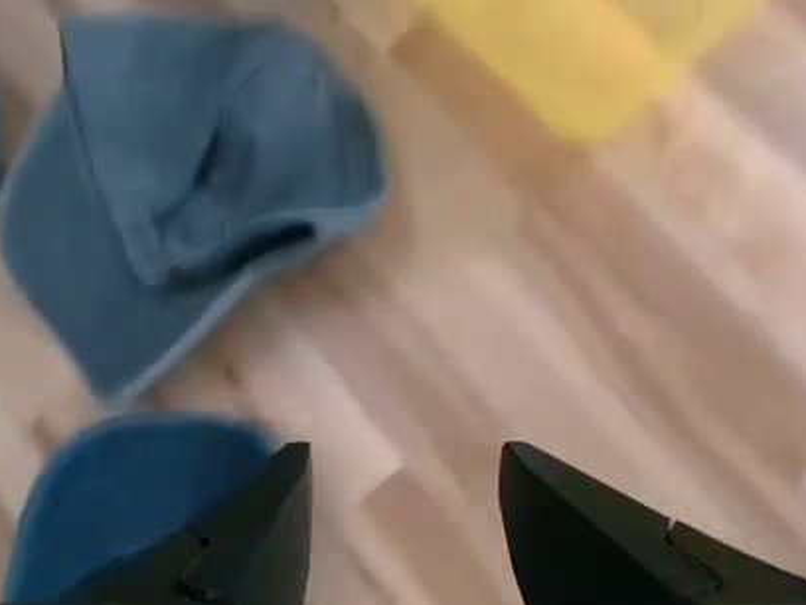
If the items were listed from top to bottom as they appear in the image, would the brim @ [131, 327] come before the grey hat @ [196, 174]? no
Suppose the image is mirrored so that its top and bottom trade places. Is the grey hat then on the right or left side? left
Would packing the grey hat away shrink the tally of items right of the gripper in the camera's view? no
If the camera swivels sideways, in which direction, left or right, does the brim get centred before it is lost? left
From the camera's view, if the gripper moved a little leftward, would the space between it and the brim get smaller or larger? smaller
